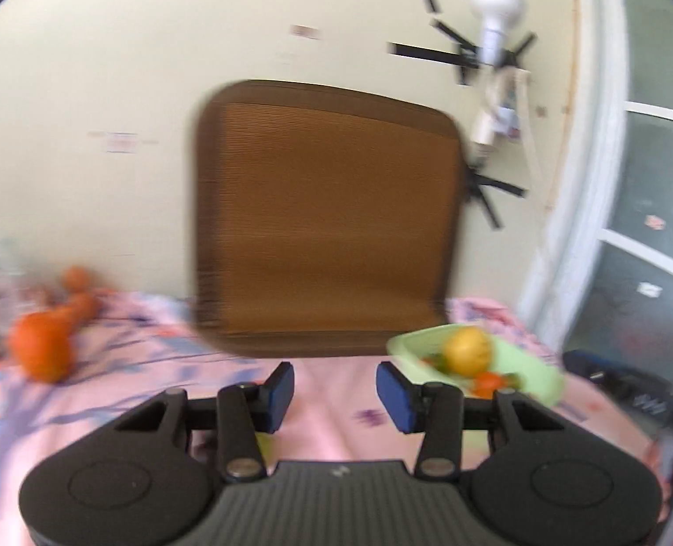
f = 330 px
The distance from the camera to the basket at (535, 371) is 34.4 cm.
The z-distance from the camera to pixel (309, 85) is 36.3 cm.
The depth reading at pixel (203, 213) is 37.6 cm.
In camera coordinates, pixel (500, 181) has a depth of 51.5 cm.
